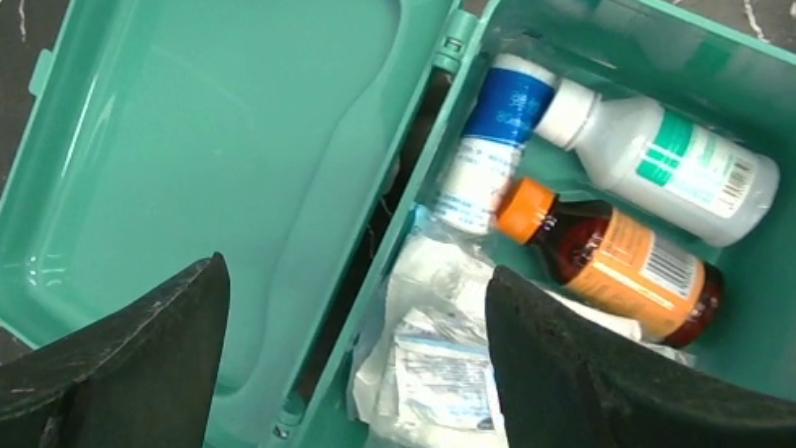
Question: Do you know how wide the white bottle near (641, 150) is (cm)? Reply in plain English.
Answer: About 4.2 cm, judging by the image.

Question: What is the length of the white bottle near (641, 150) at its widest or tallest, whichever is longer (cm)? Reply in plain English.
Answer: Estimated 9.9 cm.

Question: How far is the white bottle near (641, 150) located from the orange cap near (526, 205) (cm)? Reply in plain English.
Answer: Estimated: 5.4 cm.

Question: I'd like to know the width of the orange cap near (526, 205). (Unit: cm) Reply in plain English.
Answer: Maybe 1.9 cm.

